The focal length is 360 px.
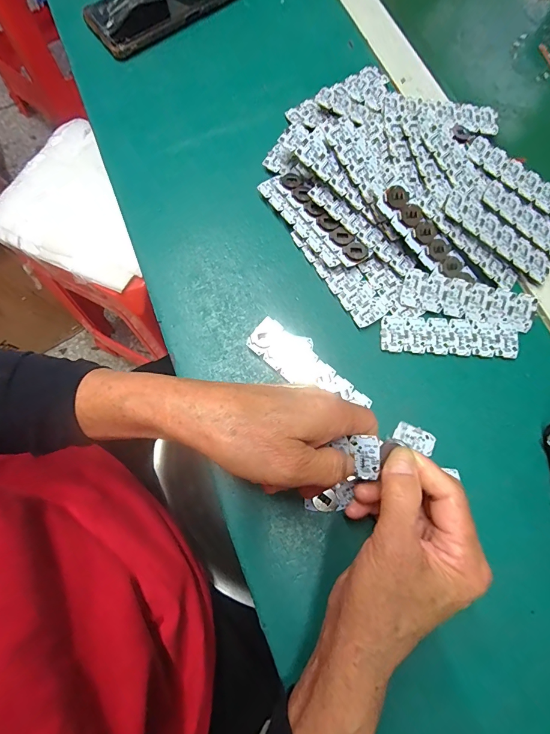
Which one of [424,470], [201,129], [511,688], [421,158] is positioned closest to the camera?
[424,470]

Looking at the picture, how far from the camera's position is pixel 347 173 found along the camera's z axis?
0.980ft

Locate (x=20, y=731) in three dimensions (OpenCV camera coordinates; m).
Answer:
(-0.111, 0.160, 0.160)

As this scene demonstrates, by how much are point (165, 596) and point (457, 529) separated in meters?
0.249

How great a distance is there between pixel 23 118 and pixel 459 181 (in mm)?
1772

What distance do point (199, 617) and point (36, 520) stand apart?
0.172 meters

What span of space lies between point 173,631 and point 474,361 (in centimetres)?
33.0

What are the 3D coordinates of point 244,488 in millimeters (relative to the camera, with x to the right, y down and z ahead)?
(-22, 88, 267)

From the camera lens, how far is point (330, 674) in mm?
187

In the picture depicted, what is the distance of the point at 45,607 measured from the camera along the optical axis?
0.682ft

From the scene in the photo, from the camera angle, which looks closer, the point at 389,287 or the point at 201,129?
the point at 389,287

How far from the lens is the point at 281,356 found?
0.945 ft

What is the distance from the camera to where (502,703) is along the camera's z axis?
237mm

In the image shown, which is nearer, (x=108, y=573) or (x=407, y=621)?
(x=407, y=621)

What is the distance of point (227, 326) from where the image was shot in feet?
0.996

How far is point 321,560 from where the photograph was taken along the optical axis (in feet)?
0.838

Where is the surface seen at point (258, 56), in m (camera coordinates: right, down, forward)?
(-0.018, -0.330, 0.388)

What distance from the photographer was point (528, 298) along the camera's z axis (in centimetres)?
29.3

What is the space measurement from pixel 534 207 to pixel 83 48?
0.472m

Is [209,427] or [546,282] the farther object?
[546,282]

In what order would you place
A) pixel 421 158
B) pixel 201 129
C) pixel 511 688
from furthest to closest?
pixel 201 129 > pixel 421 158 > pixel 511 688

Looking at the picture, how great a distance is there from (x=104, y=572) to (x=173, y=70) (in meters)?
0.480

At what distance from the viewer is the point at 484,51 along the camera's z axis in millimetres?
393
